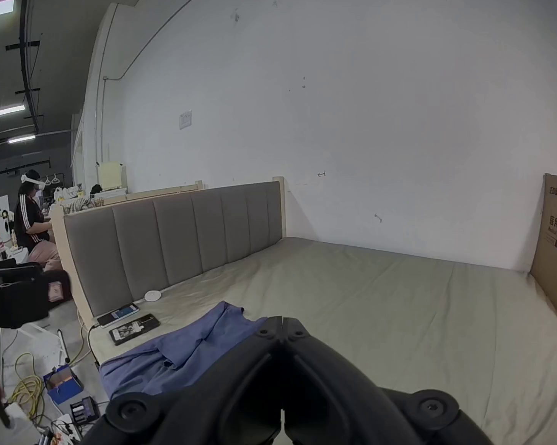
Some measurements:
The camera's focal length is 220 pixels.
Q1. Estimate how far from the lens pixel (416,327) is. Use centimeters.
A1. Roughly 46.9 cm from the viewpoint.

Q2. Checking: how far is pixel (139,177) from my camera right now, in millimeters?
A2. Pixel (139,177) sits about 2796 mm away.

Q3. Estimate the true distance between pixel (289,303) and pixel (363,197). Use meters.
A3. Estimated: 0.721 m.

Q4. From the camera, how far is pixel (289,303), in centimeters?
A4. Depth: 65.8 cm.

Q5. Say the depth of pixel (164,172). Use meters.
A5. Roughly 2.264 m.

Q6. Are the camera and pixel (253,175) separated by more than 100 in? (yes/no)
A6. no

